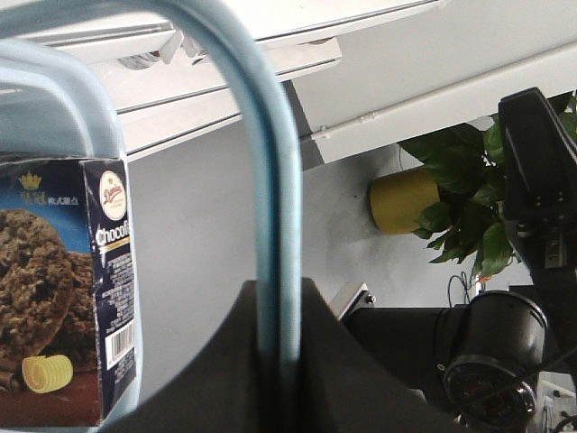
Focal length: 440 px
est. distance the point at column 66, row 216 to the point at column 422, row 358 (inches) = 11.2
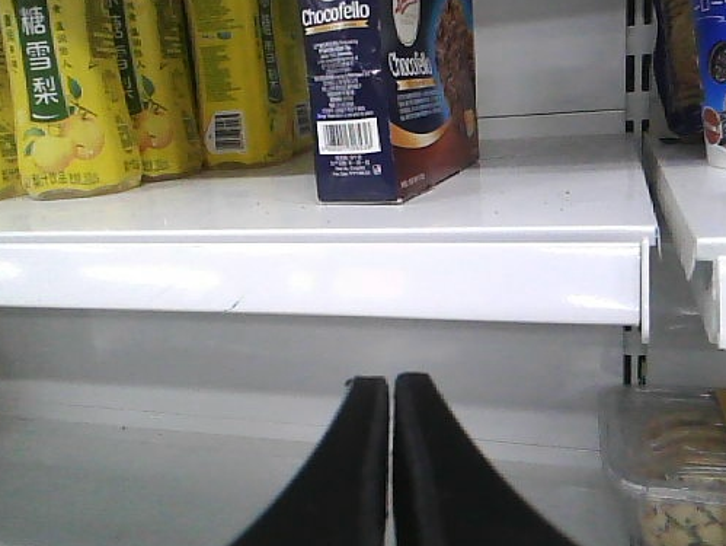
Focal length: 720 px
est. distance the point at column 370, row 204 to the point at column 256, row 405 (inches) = 18.4
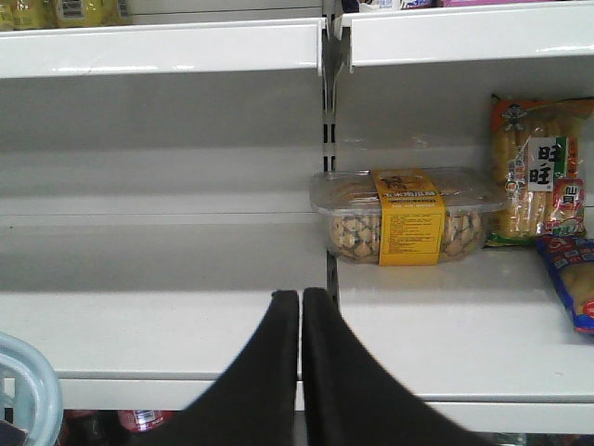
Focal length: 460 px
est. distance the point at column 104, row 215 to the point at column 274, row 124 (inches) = 12.9
